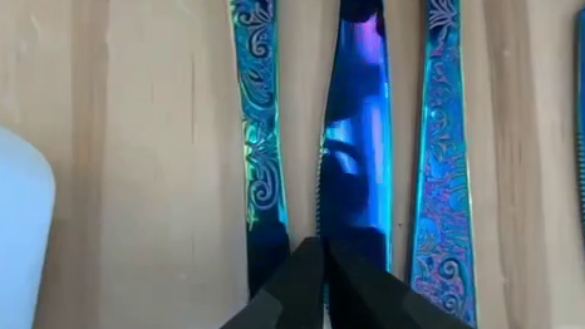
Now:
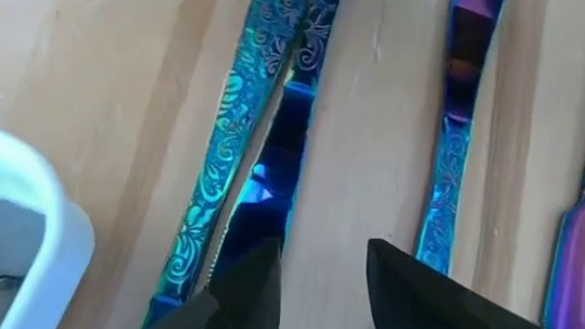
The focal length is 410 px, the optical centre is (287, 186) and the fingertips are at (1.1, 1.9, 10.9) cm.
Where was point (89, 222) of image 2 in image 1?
[44, 161]
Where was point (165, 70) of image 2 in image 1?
out of view
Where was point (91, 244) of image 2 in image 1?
[49, 185]
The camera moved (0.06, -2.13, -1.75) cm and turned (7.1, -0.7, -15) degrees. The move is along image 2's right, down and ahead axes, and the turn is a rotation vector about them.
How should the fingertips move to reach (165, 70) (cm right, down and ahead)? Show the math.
Same point in image 1: out of view, so can't triangulate
Depth by eye ≈ 14.0 cm
Right of the camera = (x − centre x) × depth / focal length = (165 − 287) × 14.0 / 410 = -4.2 cm
Down from the camera = (y − centre y) × depth / focal length = (70 − 186) × 14.0 / 410 = -4.0 cm
From the fingertips = (right, down, depth) − fingertips = (-4.2, -4.0, 14.0) − (1.1, 1.9, 10.9) = (-5.3, -5.9, 3.1) cm
Would closing now pinch that exact spot? no
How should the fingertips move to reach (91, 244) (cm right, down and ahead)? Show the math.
Same point in image 1: (49, 185)
Lens distortion: small
With the camera's turn undone = (49, 185) rotated by (-7.1, 0.7, 15) degrees = (58, 175)
Parallax in y = 175 − 244 = -69 px
Pixels from centre = 175 − 186 = -11 px
Depth = (focal length × move down − pixels from centre × move ahead) / parallax = (410 × (-2.13) − (-11) × (-1.75)) / (-69) = (-873.3 − 19.25) / (-69) = -892.55 / (-69) = 12.9 cm
Right of the camera = (x − centre x) × depth / focal length = (91 − 287) × 12.9 / 410 = -6.2 cm
Down from the camera = (y − centre y) × depth / focal length = (244 − 186) × 12.9 / 410 = 1.8 cm
From the fingertips = (right, down, depth) − fingertips = (-6.2, 1.8, 12.9) − (1.1, 1.9, 10.9) = (-7.3, -0.1, 2.0) cm
Would closing now pinch that exact spot? no
